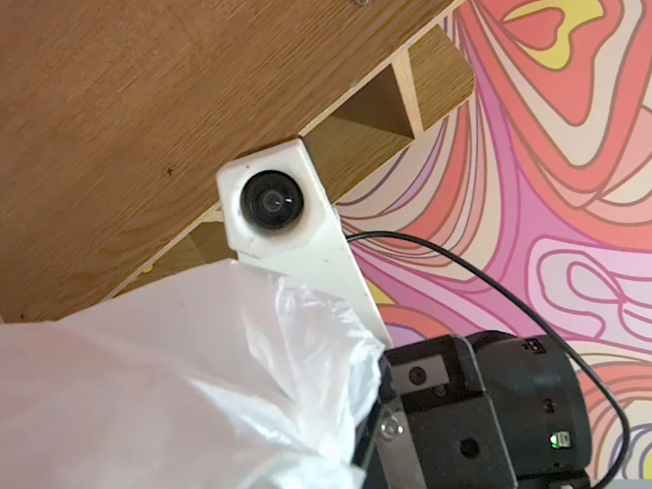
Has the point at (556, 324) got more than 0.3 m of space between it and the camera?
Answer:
yep
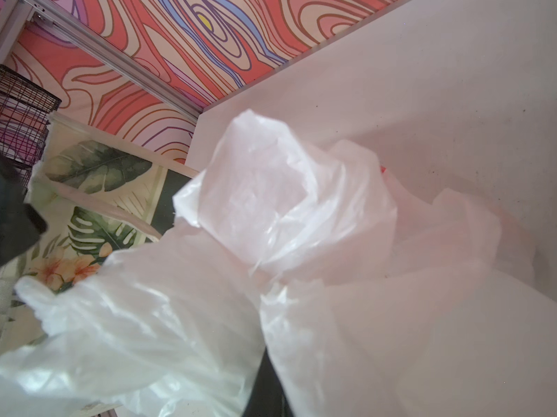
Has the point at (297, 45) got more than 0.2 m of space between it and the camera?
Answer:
yep
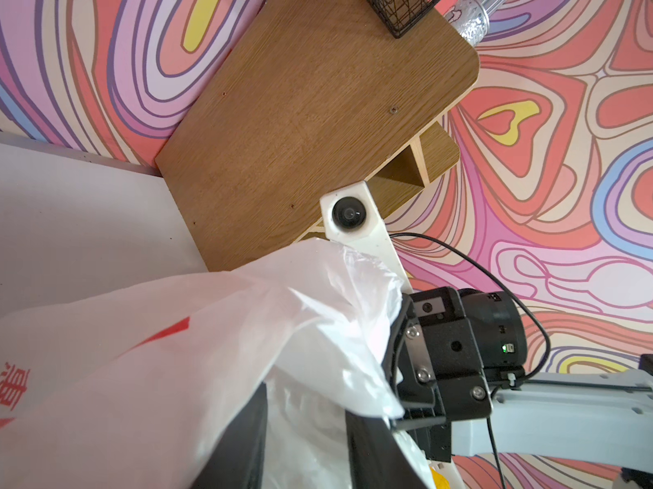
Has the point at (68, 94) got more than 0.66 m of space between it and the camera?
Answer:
nope
